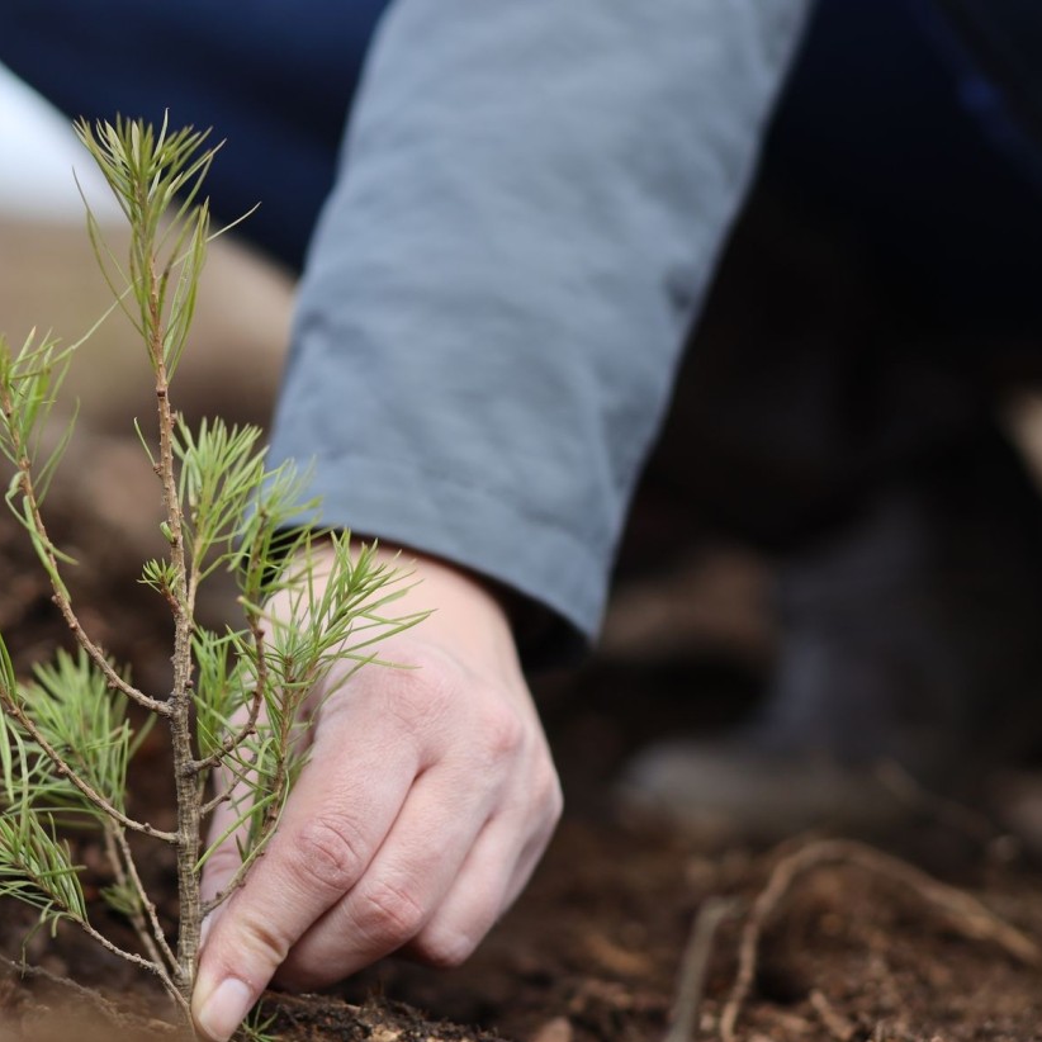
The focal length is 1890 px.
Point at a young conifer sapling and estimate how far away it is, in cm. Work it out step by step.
Pixel: (212, 661)
Edges: (154, 128), (154, 975)
Span in the image = 975 − 128 = 847 px
Actual span ≈ 24.3 cm
Depth = focal length × actual span / span in the image = 1890 × 24.3 / 847 = 54.2 cm
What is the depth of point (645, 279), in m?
0.696
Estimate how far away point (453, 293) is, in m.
0.654
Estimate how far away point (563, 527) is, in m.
0.657
